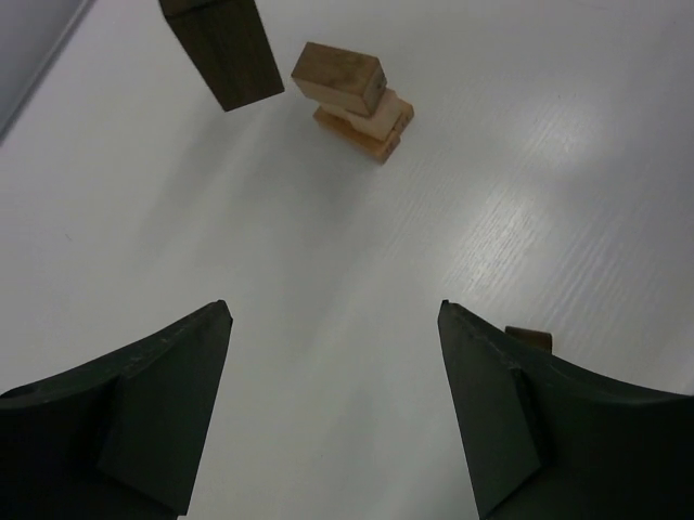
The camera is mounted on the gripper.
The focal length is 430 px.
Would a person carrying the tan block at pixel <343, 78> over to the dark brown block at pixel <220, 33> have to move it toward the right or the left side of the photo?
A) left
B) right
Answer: A
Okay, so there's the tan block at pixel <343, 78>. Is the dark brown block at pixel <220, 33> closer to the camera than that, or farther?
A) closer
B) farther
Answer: A
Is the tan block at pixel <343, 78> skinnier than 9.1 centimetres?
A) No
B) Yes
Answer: B
